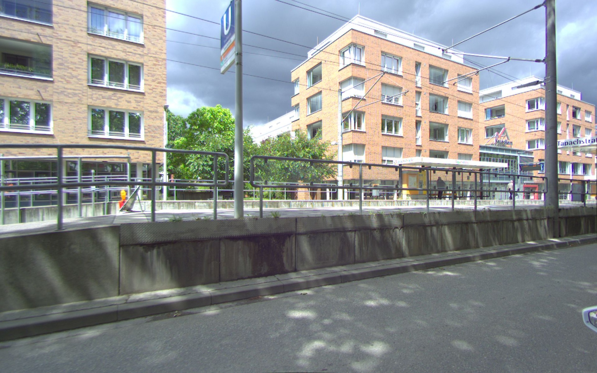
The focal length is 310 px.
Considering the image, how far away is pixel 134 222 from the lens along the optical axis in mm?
3682

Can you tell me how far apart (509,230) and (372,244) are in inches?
188

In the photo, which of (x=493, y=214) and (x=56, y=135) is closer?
(x=493, y=214)

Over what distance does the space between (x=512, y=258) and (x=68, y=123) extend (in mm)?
20203

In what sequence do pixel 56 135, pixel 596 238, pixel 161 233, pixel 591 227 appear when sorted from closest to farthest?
1. pixel 161 233
2. pixel 596 238
3. pixel 591 227
4. pixel 56 135

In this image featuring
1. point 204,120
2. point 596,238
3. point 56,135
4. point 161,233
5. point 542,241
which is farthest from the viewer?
point 204,120

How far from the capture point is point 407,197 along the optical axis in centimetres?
1790

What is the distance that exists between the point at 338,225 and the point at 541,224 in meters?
7.41

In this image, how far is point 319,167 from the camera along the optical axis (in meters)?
23.2

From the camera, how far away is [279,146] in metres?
22.3

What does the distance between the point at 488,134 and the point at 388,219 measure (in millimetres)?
51572

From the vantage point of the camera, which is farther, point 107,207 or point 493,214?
point 107,207

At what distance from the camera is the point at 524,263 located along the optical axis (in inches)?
247

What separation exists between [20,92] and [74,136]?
294cm

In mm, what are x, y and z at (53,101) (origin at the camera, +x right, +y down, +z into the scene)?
(-13006, -4391, 16103)

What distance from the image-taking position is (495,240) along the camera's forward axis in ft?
25.3

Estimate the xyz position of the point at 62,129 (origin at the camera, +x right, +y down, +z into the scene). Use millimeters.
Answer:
(-12666, -3030, 16252)

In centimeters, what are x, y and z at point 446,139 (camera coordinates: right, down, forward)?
(1547, -500, 3248)

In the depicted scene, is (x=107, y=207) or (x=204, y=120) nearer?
(x=107, y=207)

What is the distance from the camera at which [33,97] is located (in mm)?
15880

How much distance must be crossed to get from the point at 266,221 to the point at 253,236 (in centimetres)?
28

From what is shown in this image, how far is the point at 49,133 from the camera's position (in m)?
16.0

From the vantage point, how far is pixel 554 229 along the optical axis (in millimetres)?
9395
